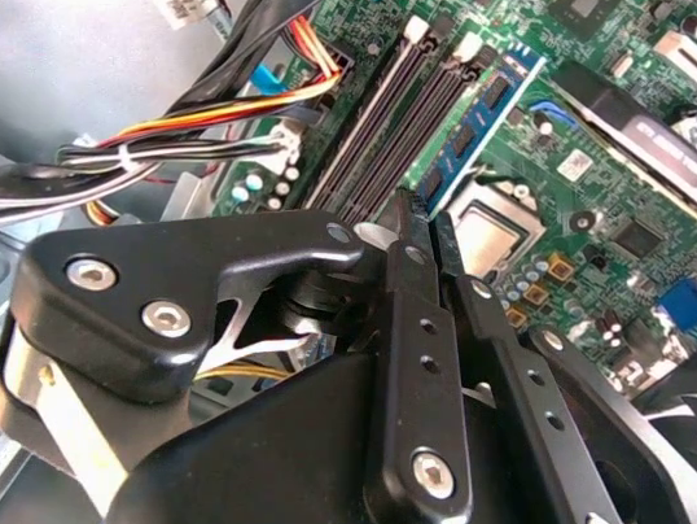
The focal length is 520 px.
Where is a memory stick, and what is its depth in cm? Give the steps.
Position in the image: (481, 122)
Opposite edges: (426, 201), (531, 50)
Size in pixels = sqrt((531 - 426)**2 + (201 - 50)**2) = 184 px
Real size ~ 5.6 cm
Depth = focal length * real size / size in pixels = 520 * 5.6 / 184 = 15.8 cm
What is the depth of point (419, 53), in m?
0.199
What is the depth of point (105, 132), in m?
0.251
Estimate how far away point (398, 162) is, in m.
0.233
